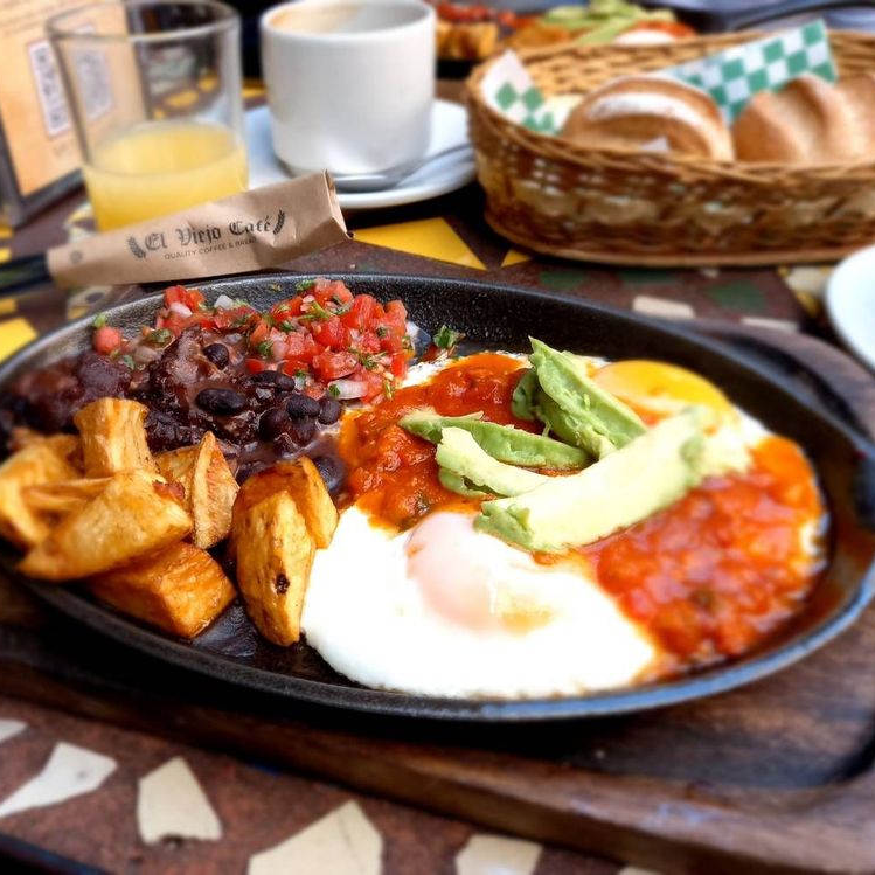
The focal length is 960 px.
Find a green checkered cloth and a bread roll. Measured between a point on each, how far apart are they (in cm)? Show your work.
Green checkered cloth: at (699, 73), depth: about 62.7 cm
Bread roll: at (651, 118), depth: about 52.5 cm
Offset across the image: about 8.9 cm
Depth offset = 62.7 - 52.5 = 10.2 cm
Total distance = sqrt(offset across the image^2 + depth offset^2) = sqrt(8.9^2 + 10.2^2) = 13.5 cm
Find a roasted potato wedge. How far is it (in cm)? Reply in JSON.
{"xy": [111, 530], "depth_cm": 28.8}
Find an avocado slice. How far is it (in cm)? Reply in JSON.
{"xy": [604, 491], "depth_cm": 29.1}
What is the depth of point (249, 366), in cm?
35.9
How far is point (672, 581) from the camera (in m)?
0.308
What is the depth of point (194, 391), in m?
0.340
